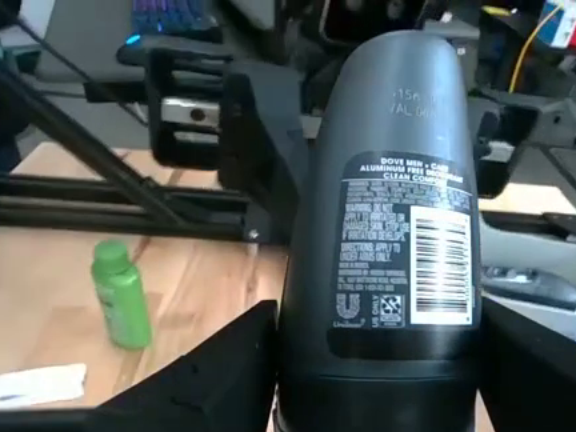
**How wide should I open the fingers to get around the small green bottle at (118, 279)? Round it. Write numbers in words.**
Three centimetres.

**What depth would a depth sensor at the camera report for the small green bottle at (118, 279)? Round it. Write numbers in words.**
Thirty-one centimetres.

